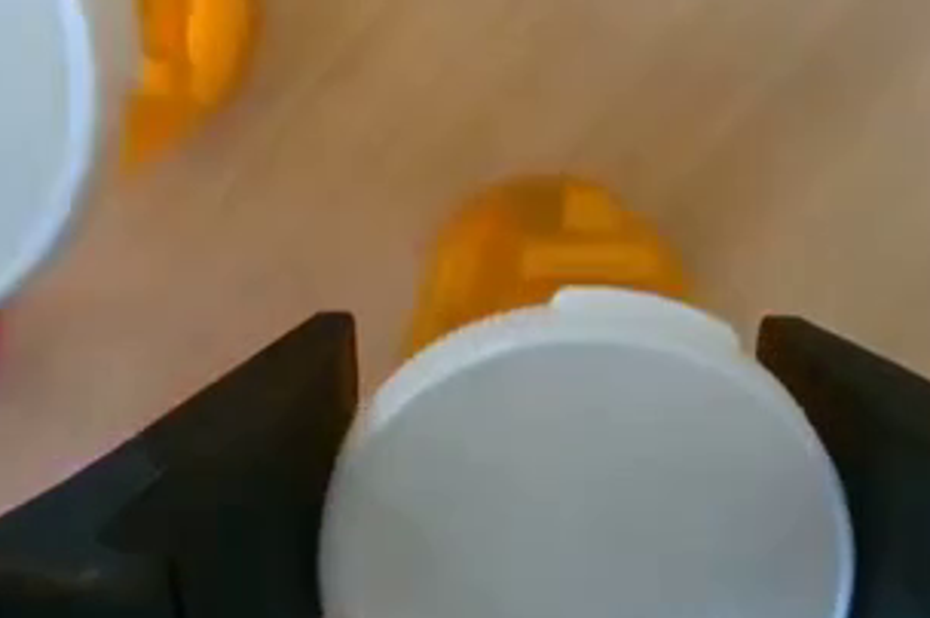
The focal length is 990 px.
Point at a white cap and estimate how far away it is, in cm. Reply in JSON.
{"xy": [588, 558], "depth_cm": 7.7}
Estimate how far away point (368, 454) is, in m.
0.076
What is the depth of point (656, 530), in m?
0.076
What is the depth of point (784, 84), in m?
0.139
